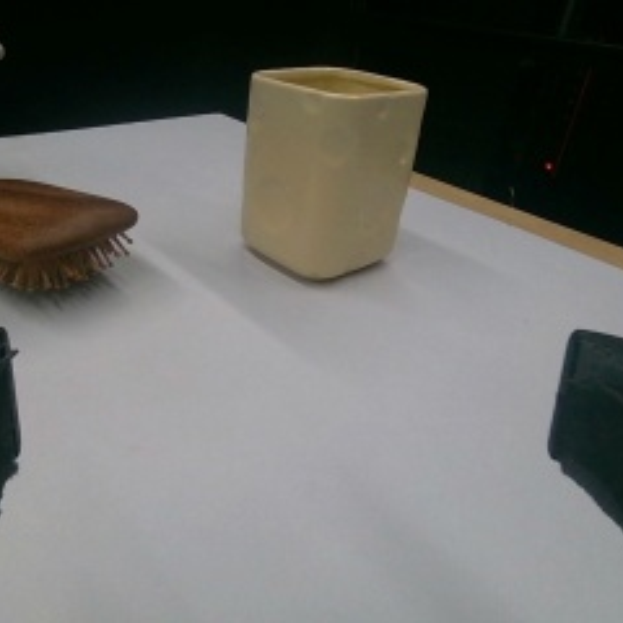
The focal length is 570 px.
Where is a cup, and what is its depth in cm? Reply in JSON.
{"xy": [330, 167], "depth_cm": 30.0}
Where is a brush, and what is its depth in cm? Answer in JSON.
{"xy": [24, 216], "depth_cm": 29.5}
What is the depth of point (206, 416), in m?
0.237
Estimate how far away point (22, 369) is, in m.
0.258
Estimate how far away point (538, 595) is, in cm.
17.4
